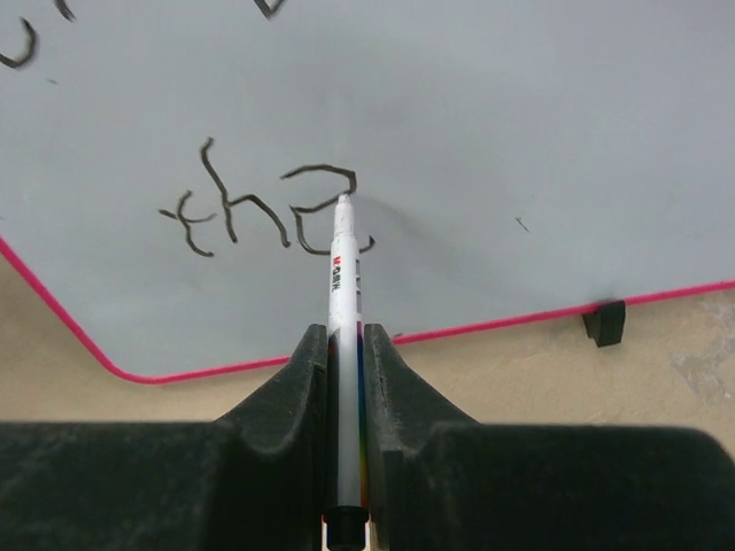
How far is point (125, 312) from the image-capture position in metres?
0.25

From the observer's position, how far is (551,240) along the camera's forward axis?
0.24 meters

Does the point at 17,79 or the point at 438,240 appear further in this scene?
the point at 438,240

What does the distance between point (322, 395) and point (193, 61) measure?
0.446 ft

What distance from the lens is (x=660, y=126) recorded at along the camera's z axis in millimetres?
202

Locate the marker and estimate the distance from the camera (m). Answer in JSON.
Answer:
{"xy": [345, 287], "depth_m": 0.160}

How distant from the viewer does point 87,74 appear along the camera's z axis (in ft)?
0.57

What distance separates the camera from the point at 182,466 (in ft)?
0.10

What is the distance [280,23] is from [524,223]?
0.13 m

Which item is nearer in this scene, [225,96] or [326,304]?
[225,96]

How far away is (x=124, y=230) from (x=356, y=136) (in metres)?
0.11

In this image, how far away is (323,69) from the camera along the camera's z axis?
0.18 m

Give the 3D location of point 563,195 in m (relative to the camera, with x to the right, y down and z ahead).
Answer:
(0.086, -0.035, 0.222)

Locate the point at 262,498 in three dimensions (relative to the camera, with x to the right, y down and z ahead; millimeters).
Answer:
(-8, 18, 39)

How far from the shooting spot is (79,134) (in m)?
0.19

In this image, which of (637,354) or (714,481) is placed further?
(637,354)

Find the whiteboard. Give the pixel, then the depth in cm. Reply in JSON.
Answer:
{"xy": [569, 138], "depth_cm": 20.2}

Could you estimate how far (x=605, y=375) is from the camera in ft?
0.95

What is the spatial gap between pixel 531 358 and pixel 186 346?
0.20 meters
